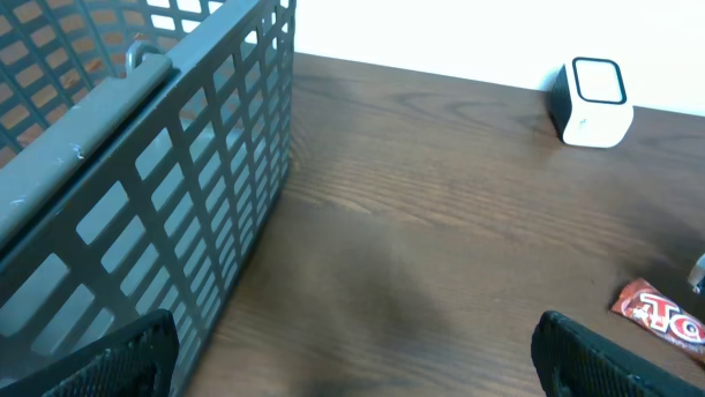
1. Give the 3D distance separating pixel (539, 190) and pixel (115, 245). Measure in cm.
48 cm
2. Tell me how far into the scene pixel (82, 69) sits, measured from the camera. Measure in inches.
16 in
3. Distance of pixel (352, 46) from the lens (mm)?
667 mm
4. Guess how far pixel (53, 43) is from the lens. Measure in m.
0.38 m
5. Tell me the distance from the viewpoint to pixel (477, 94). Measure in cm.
63 cm
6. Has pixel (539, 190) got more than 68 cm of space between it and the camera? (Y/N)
N
